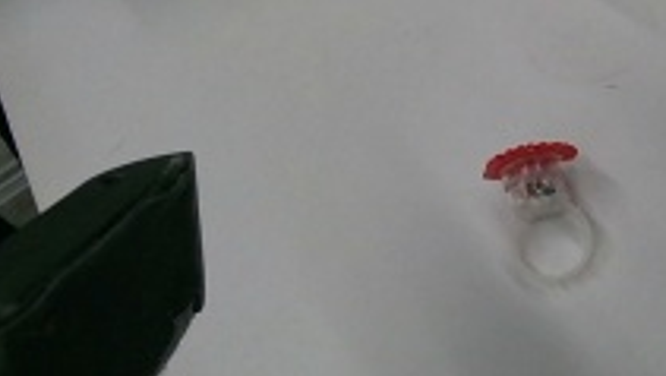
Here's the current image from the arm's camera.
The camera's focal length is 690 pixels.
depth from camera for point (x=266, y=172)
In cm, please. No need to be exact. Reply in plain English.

The range from the camera to point (x=266, y=172) is 22 centimeters.

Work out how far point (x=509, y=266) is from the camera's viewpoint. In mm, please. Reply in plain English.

Measured from the camera, point (x=509, y=266) is 168 millimeters away.

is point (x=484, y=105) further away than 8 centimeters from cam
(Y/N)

Y.

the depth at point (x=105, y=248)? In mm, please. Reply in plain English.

The range from the camera to point (x=105, y=248) is 67 millimeters.

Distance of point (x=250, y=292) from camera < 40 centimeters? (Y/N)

Y.

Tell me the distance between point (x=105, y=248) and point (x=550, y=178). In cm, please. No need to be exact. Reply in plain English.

The direct distance between point (x=105, y=248) and point (x=550, y=178) works out to 12 centimeters.

